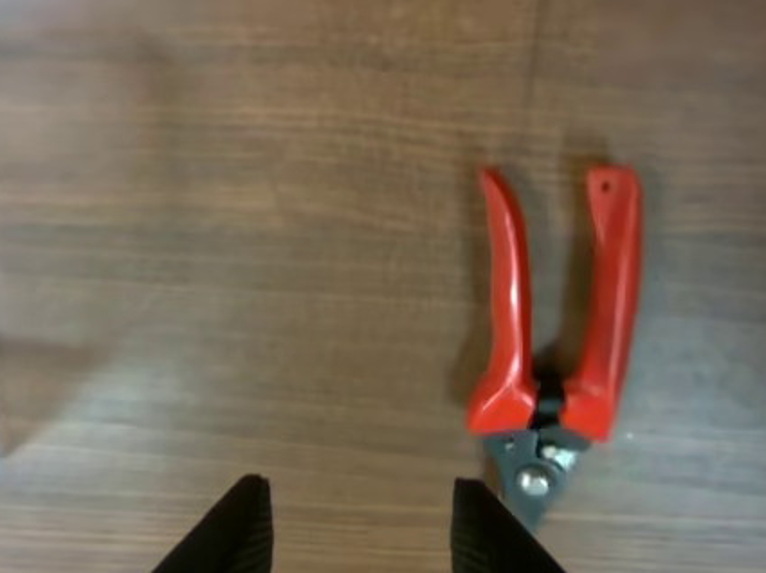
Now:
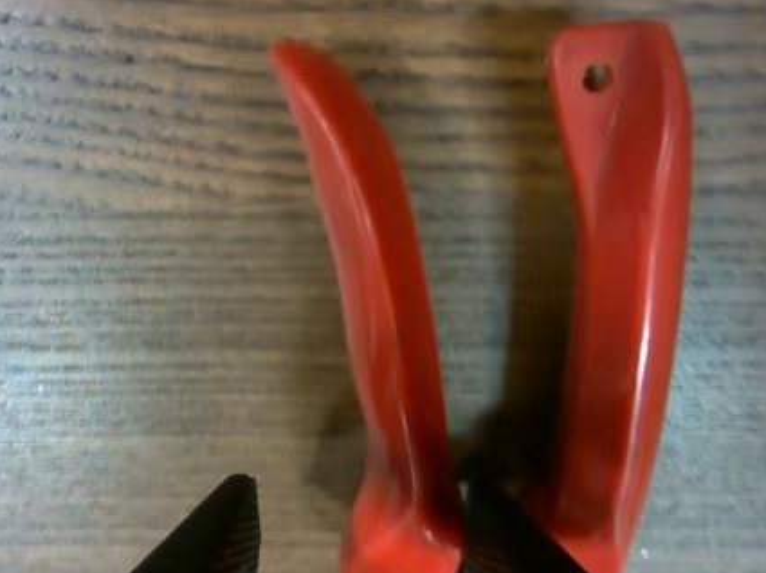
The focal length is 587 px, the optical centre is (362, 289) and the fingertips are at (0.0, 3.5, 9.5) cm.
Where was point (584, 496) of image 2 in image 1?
[594, 378]
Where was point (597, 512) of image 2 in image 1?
[600, 385]
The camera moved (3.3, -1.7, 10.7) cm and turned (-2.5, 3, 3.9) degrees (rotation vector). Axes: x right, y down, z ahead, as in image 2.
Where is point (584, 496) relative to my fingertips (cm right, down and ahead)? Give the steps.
Same point in image 1: (594, 378)
Lens distortion: small
Corrected for the turn = (594, 378) rotated by (2.5, -3, -3.9) degrees = (563, 336)
Parallax in y = 336 - 496 = -160 px
Pixels from centre = 336 - 289 = 47 px
Depth = (focal length * move down - pixels from centre * move ahead) / parallax = (587 * (-1.7) - 47 * 10.7) / (-160) = (-997.9 - 502.9) / (-160) = -1500.8 / (-160) = 9.4 cm
Right of the camera = (x - centre x) * depth / focal length = (584 - 362) * 9.4 / 587 = 3.6 cm
Down from the camera = (y - centre y) * depth / focal length = (496 - 289) * 9.4 / 587 = 3.3 cm
From the fingertips = (right, down, depth) - fingertips = (3.6, 3.3, 9.4) - (0.0, 3.5, 9.5) = (3.6, -0.2, -0.1) cm
Between the fingers? maybe
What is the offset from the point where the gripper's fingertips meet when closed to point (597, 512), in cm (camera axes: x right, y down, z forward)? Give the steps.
Same point in image 1: (600, 385)
Lens distortion: small
Corrected for the turn = (600, 385) rotated by (2.5, -3, -3.9) degrees = (569, 342)
Parallax in y = 342 - 512 = -170 px
Pixels from centre = 342 - 289 = 53 px
Depth = (focal length * move down - pixels from centre * move ahead) / parallax = (587 * (-1.7) - 53 * 10.7) / (-170) = (-997.9 - 567.1) / (-170) = -1565 / (-170) = 9.2 cm
Right of the camera = (x - centre x) * depth / focal length = (597 - 362) * 9.2 / 587 = 3.7 cm
Down from the camera = (y - centre y) * depth / focal length = (512 - 289) * 9.2 / 587 = 3.5 cm
From the fingertips = (right, down, depth) - fingertips = (3.7, 3.5, 9.2) - (0.0, 3.5, 9.5) = (3.7, 0.0, -0.3) cm
Between the fingers? maybe
